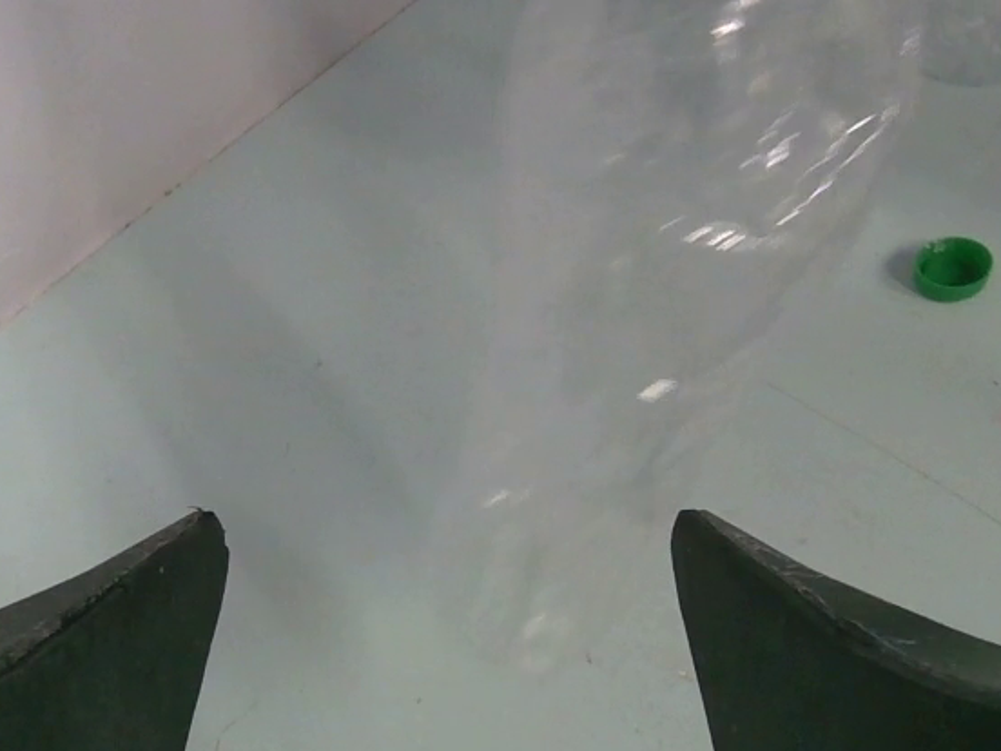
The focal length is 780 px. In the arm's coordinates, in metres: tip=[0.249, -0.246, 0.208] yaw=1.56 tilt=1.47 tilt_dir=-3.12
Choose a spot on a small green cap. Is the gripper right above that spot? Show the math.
Small green cap: pixel (952, 271)
Spot straight below the gripper: (601, 742)
Gap right in the image: about 0.185 m
Gap up in the image: about 0.193 m
Image right, in the arm's axes = (cos(yaw), sin(yaw)) = (cos(1.56), sin(1.56)) = (0.011, 1.000)
Image up, in the arm's axes = (-sin(yaw), cos(yaw)) = (-1.000, 0.011)
Move = gap right * image right + gap up * image up = 0.185 * (0.011, 1.000) + 0.193 * (-1.000, 0.011) = (-0.191, 0.187) m
Goal = tip + move = (0.249, -0.246) + (-0.191, 0.187) = (0.058, -0.059) m
Distance to move = sqrt((-0.191)^2 + 0.187^2) = 0.267 m
Lined up (within 0.02 m)? 0.267 >= 0.02, so no
